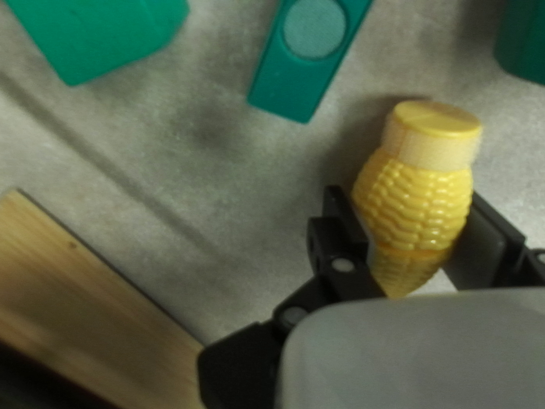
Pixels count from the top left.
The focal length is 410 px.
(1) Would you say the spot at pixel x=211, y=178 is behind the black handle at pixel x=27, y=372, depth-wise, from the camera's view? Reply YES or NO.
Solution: YES
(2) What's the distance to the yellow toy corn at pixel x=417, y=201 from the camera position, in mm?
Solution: about 126 mm
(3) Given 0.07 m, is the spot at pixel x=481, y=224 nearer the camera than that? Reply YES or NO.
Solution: NO
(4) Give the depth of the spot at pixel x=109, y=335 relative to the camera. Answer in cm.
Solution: about 18.0 cm
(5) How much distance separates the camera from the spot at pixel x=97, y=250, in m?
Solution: about 0.196 m
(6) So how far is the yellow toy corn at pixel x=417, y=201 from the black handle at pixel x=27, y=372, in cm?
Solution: about 12.5 cm
